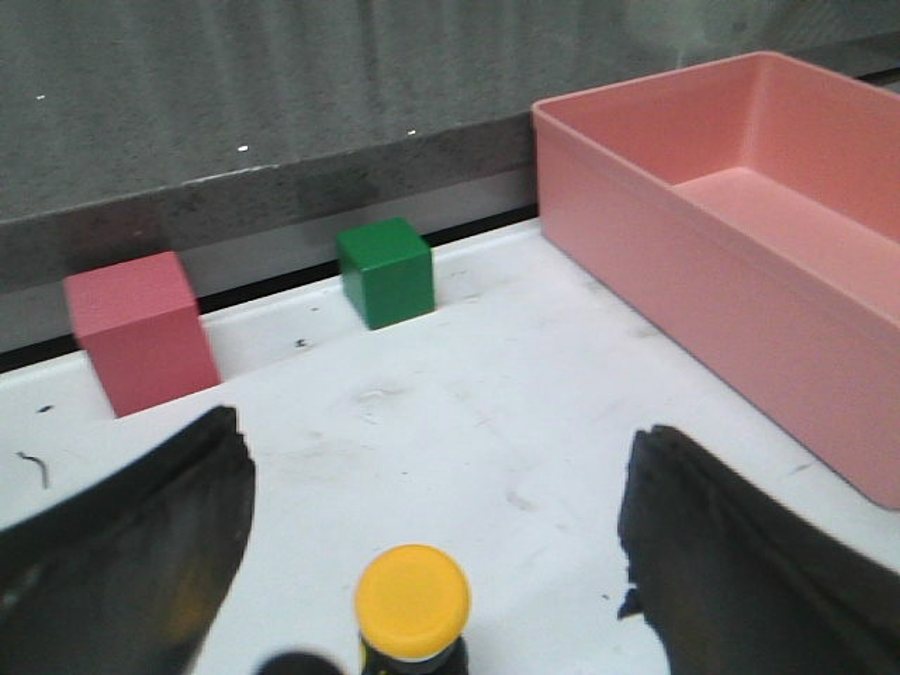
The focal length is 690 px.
- what depth is the pink bin at column 726, row 190 at
Answer in a sentence.
- The range from the camera to the pink bin at column 726, row 190 is 58.7 centimeters.
- Range to the pink cube at column 132, row 310? Answer in a sentence.
- The z-distance from the camera to the pink cube at column 132, row 310 is 36.3 centimeters.
- Compute the real length of the pink cube at column 132, row 310. Answer in a sentence.
- Measured along its longest side, the pink cube at column 132, row 310 is about 8.0 centimeters.
